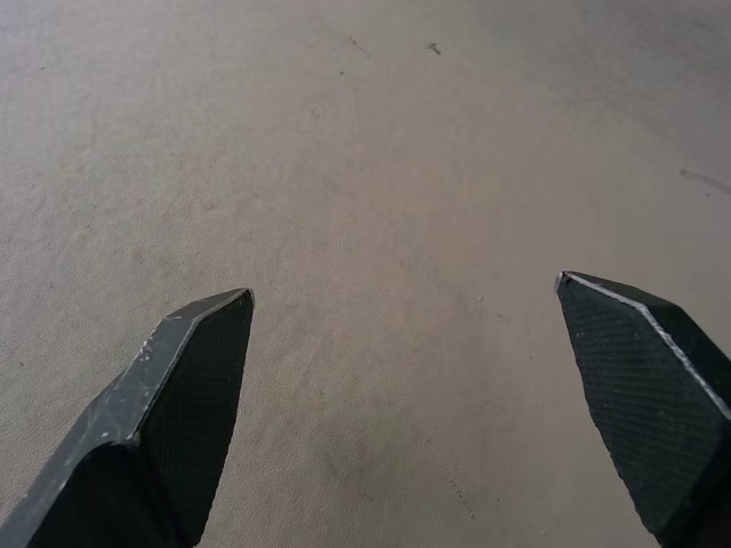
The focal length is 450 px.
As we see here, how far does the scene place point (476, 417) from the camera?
126 millimetres

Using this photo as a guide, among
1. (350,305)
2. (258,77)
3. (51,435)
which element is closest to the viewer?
(51,435)

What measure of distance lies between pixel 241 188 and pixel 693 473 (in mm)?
136

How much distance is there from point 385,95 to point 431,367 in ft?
0.382

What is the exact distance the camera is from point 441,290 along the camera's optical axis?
0.146 meters

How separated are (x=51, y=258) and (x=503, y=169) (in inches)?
6.16

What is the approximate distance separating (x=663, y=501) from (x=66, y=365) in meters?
0.127

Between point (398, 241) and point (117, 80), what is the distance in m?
0.115

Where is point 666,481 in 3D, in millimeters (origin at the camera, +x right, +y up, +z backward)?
(44, -30, -65)

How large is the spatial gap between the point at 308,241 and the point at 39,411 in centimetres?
8.3

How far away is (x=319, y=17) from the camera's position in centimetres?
20.1

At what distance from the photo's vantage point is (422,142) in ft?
0.586

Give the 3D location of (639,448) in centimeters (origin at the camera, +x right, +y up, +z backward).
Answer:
(4.4, -2.8, -7.1)

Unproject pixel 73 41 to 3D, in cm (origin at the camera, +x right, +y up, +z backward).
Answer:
(-10.4, 8.4, -16.0)

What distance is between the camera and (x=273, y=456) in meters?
0.111

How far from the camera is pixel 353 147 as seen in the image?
170mm

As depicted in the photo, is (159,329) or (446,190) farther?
(446,190)

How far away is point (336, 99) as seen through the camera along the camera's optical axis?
180 millimetres

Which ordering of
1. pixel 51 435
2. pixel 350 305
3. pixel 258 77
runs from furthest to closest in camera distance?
pixel 258 77, pixel 350 305, pixel 51 435

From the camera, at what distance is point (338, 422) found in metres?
0.118

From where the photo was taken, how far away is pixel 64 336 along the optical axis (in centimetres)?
11.5

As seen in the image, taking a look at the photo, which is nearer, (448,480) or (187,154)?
(448,480)
